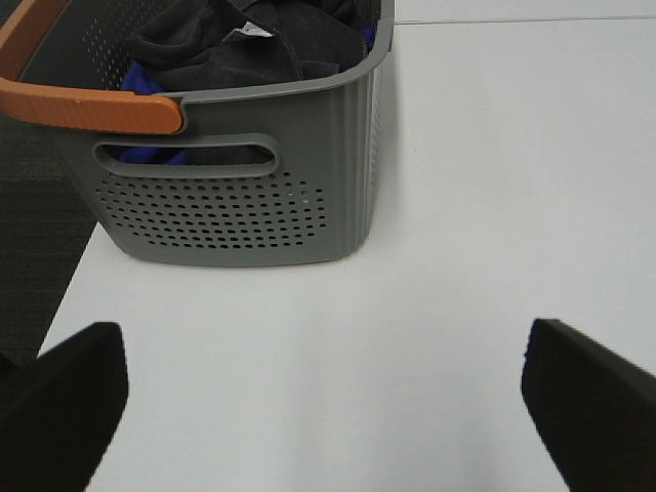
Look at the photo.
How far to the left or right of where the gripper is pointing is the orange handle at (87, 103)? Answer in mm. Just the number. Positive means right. -133
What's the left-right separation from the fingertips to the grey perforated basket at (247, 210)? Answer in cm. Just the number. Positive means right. -5.4
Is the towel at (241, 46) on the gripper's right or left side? left
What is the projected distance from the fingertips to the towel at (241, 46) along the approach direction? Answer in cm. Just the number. 36.3
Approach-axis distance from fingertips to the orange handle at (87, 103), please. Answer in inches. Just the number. 7.8
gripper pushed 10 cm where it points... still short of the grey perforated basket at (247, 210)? Yes.
